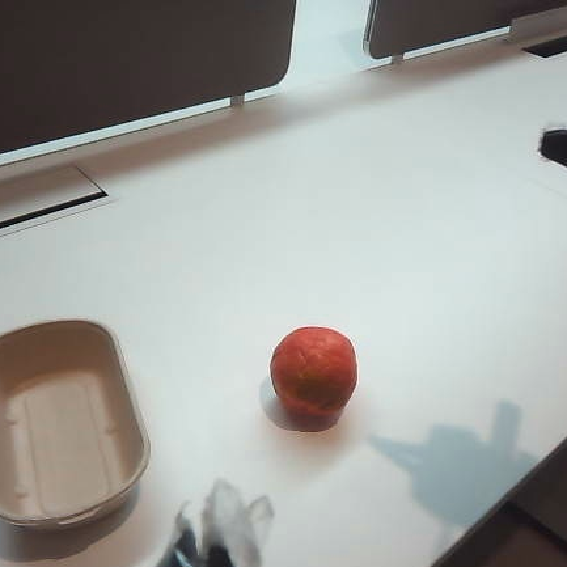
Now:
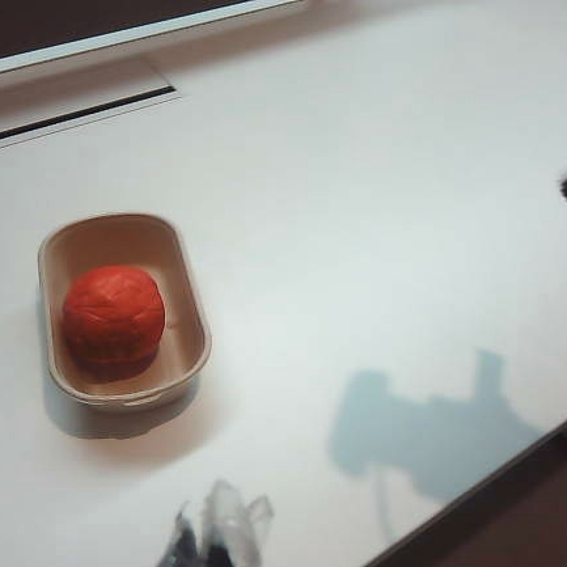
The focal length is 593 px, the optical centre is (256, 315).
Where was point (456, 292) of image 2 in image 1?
[387, 378]
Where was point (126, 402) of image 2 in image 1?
[61, 521]
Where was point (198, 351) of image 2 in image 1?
[137, 458]
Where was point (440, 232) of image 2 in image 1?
[368, 320]
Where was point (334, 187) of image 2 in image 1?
[266, 282]
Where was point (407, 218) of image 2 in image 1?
[337, 307]
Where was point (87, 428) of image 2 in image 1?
[20, 551]
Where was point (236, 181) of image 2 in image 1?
[171, 280]
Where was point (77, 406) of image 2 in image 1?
[10, 528]
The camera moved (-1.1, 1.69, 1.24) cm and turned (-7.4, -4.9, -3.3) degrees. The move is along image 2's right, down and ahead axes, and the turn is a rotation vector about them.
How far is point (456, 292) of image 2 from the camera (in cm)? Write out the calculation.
Match in image 1: (387, 378)
Lens distortion: small
With the camera's turn undone = (387, 378) rotated by (7.4, 4.9, 3.3) degrees = (439, 311)
Shift in y = 311 - 292 = 19 px
Pixels from centre = 311 - 315 = -4 px
Depth = (focal length * move down - pixels from centre * move ahead) / shift = (593 * 1.69 - (-4) * 1.24) / 19 = (1002.17 - (-4.96)) / 19 = 1007.13 / 19 = 53.0 cm
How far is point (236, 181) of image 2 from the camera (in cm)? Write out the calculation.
Match in image 1: (171, 280)
Lens distortion: small
With the camera's turn undone = (171, 280) rotated by (7.4, 4.9, 3.3) degrees = (226, 199)
Shift in y = 199 - 181 = 18 px
Pixels from centre = 199 - 315 = -116 px
Depth = (focal length * move down - pixels from centre * move ahead) / shift = (593 * 1.69 - (-116) * 1.24) / 18 = (1002.17 - (-143.84)) / 18 = 1146.01 / 18 = 63.7 cm
